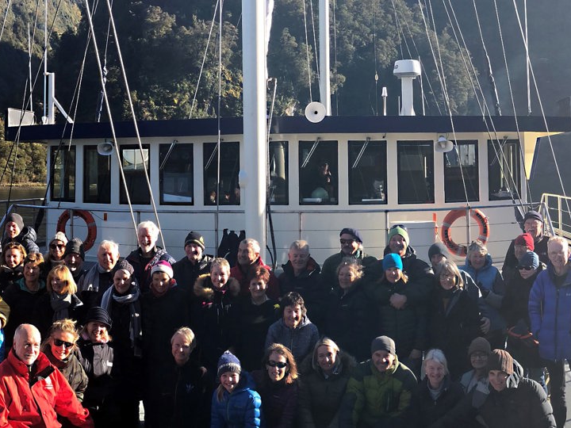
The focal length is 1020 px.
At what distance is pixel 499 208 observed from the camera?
10971 millimetres

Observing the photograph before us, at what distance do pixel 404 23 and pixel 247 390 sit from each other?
249 ft

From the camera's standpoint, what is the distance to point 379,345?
5157 millimetres

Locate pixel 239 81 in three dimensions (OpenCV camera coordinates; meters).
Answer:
(-2.99, -8.55, 66.51)

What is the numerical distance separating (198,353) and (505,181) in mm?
6579

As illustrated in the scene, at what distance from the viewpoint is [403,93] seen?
41.2 feet

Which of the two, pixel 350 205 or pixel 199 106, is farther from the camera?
pixel 199 106

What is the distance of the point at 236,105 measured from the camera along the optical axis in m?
66.5

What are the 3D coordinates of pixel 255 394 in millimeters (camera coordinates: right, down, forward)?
(-142, 854, 4904)

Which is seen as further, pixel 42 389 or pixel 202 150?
pixel 202 150

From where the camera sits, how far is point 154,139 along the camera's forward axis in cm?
1022

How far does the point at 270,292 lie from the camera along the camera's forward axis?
6125 millimetres

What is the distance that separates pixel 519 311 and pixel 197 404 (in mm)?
2136

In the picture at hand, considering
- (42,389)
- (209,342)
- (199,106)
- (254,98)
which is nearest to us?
(42,389)

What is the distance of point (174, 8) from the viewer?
78.7 meters

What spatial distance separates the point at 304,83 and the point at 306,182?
5758 cm

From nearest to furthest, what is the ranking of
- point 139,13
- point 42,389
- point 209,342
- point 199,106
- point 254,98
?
point 42,389, point 209,342, point 254,98, point 199,106, point 139,13

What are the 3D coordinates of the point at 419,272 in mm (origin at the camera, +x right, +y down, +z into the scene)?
(758, 338, 6188)

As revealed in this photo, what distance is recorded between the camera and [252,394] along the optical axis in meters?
4.89

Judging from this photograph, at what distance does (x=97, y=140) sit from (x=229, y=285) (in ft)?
17.5

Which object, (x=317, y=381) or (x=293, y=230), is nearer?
(x=317, y=381)

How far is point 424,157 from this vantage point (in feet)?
34.2

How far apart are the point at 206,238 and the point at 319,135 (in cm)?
147
